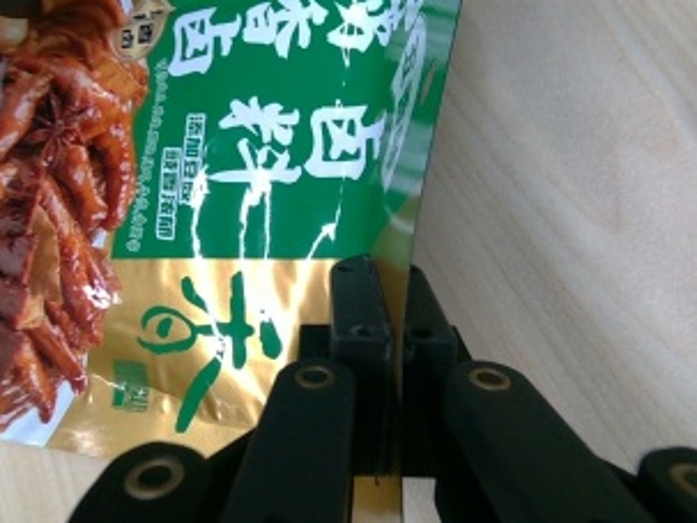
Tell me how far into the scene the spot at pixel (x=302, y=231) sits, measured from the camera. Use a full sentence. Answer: The camera sees the spot at pixel (x=302, y=231) at a depth of 13.9 cm.
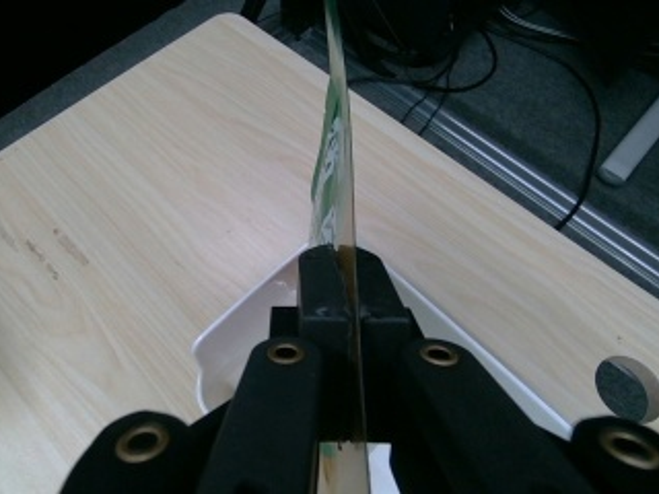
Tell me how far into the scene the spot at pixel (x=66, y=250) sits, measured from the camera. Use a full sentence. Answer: The camera sees the spot at pixel (x=66, y=250) at a depth of 37.5 cm.
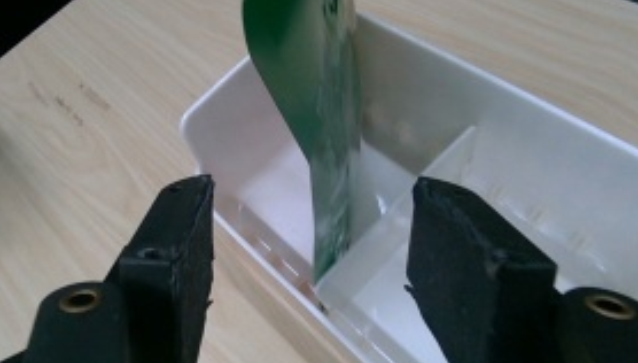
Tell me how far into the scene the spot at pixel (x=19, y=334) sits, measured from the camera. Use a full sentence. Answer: The camera sees the spot at pixel (x=19, y=334) at a depth of 33.1 cm.
